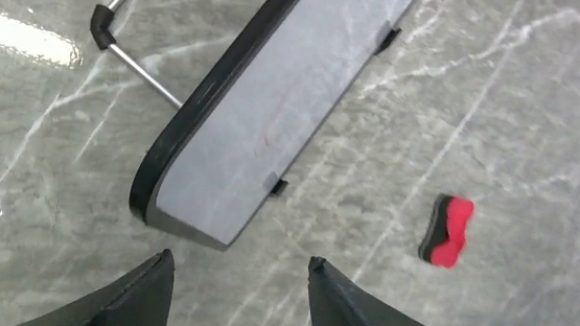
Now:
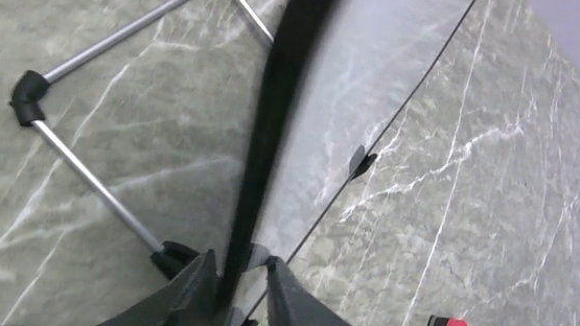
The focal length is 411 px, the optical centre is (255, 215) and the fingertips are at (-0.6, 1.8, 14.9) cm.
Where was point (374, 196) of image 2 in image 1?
[398, 77]
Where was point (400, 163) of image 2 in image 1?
[434, 46]
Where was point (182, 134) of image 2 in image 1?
[215, 11]
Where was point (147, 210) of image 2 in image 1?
[183, 76]
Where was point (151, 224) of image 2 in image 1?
[185, 87]
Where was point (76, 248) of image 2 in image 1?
[131, 101]
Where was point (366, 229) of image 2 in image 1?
[384, 107]
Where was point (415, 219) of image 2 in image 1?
[440, 103]
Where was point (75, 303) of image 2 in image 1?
[130, 141]
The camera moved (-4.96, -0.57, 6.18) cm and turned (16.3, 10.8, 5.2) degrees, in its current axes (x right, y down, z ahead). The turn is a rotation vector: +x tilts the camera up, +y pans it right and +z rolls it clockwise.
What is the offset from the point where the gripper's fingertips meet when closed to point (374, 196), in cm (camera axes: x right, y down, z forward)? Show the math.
Same point in image 1: (398, 77)
Lens distortion: small
With the camera's turn undone = (398, 77) rotated by (-16.3, -10.8, -5.2) degrees = (303, 194)
Disparity in x = 303 - 374 = -71 px
Pixels from centre = 303 - 255 = 48 px
Depth = (focal length × move right - pixels from centre × move ahead) / disparity = (411 × (-4.96) - 48 × 6.18) / (-71) = (-2038.56 - 296.64) / (-71) = -2335.2 / (-71) = 32.9 cm
Right of the camera = (x - centre x) × depth / focal length = (374 - 255) × 32.9 / 411 = 9.5 cm
Down from the camera = (y - centre y) × depth / focal length = (196 - 215) × 32.9 / 411 = -1.5 cm
Offset = (right, down, depth) - fingertips = (9.5, -1.5, 32.9) - (-0.6, 1.8, 14.9) = (10.1, -3.3, 18.0) cm
Between the fingers? no
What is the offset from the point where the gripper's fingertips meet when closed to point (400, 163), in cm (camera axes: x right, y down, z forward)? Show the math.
Same point in image 1: (434, 46)
Lens distortion: small
With the camera's turn undone = (434, 46) rotated by (-16.3, -10.8, -5.2) degrees = (330, 167)
Disparity in x = 330 - 400 = -70 px
Pixels from centre = 330 - 255 = 75 px
Depth = (focal length × move right - pixels from centre × move ahead) / disparity = (411 × (-4.96) - 75 × 6.18) / (-70) = (-2038.56 - 463.5) / (-70) = -2502.06 / (-70) = 35.7 cm
Right of the camera = (x - centre x) × depth / focal length = (400 - 255) × 35.7 / 411 = 12.6 cm
Down from the camera = (y - centre y) × depth / focal length = (163 - 215) × 35.7 / 411 = -4.5 cm
Offset = (right, down, depth) - fingertips = (12.6, -4.5, 35.7) - (-0.6, 1.8, 14.9) = (13.2, -6.3, 20.8) cm
Between the fingers? no
